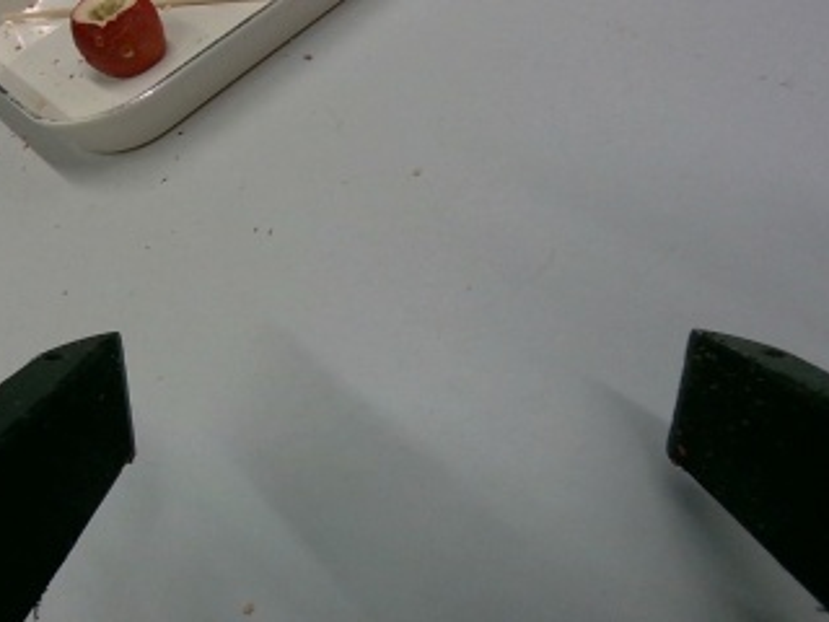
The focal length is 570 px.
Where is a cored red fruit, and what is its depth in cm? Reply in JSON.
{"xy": [120, 42], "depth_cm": 19.2}
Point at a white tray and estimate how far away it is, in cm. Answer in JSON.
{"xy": [107, 112], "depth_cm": 16.5}
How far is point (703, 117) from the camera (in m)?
0.143
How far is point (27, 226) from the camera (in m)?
0.174
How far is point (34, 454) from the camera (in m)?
0.066
